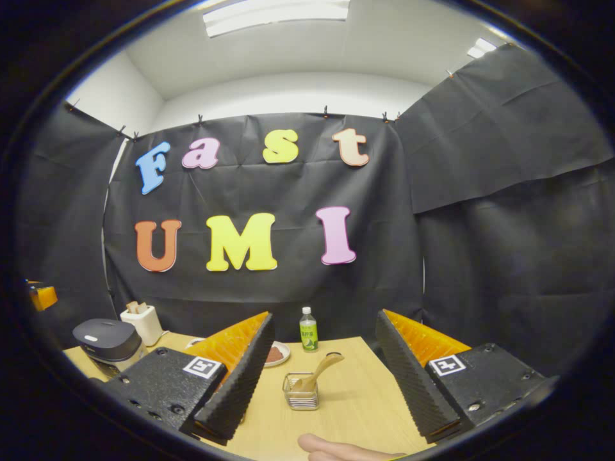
What's the distance from my viewpoint to pixel 290,84 (centimetres)? Digits only.
152.8
Does pixel 421,166 appear closer to the camera than pixel 274,145 in this picture? Yes or no?
yes
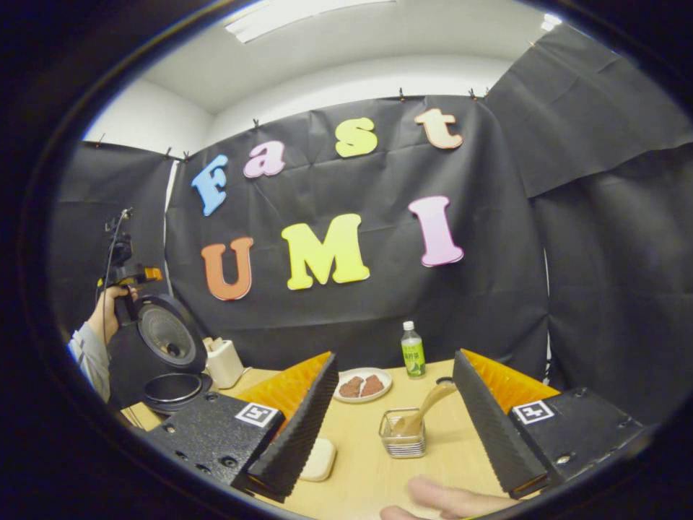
What's the distance from my viewpoint to pixel 560,329 (centimetres)? Digits only.
59.4
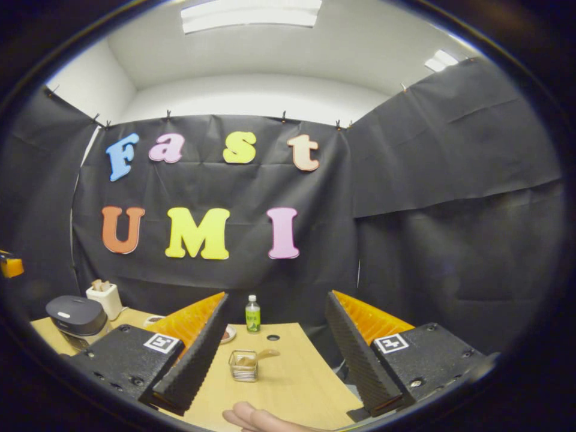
What's the distance from my viewpoint to pixel 152,102 (centimetres)? Digits only.
124.6
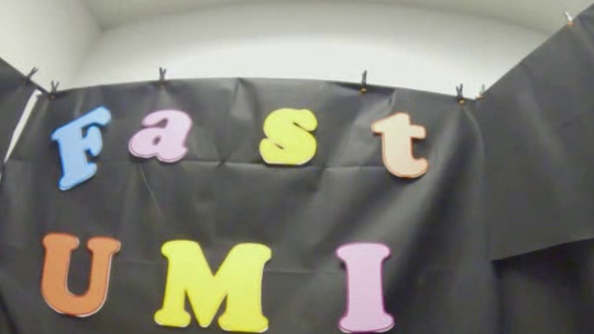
What's the distance from my viewpoint to pixel 219,189 (centimetres)? Digits only.
122.6
